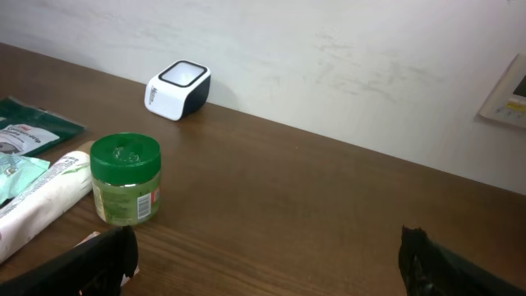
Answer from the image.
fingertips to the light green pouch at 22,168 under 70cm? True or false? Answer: true
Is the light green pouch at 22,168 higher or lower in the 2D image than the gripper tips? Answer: higher
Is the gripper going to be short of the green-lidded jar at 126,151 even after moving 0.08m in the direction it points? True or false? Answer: true
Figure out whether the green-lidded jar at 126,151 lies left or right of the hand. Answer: left
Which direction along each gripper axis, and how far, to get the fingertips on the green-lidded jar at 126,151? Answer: left 13.7cm / down 4.5cm / forward 17.0cm
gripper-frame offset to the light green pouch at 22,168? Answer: left 24.5cm / down 6.2cm / forward 16.3cm
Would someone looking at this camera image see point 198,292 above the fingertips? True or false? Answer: false
